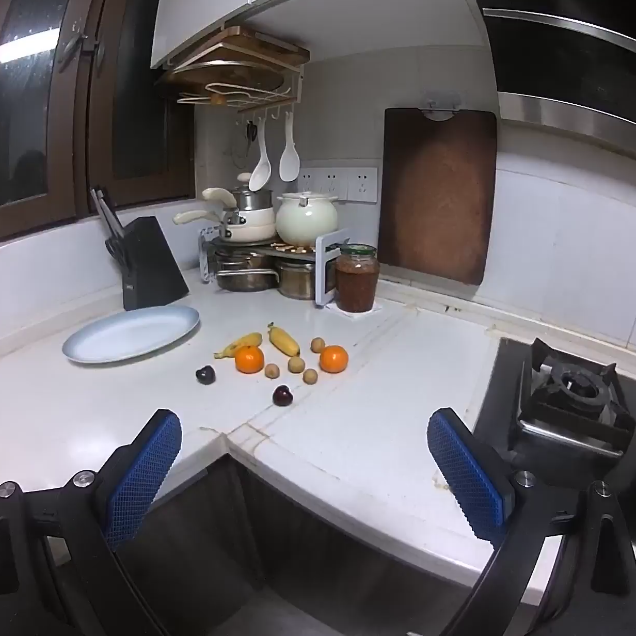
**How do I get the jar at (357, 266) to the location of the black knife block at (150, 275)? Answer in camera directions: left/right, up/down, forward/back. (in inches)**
left: 19.4, down: 0.3, forward: 1.4

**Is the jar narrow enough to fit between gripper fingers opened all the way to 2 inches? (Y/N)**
N.

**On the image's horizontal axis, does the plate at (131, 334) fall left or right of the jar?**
left

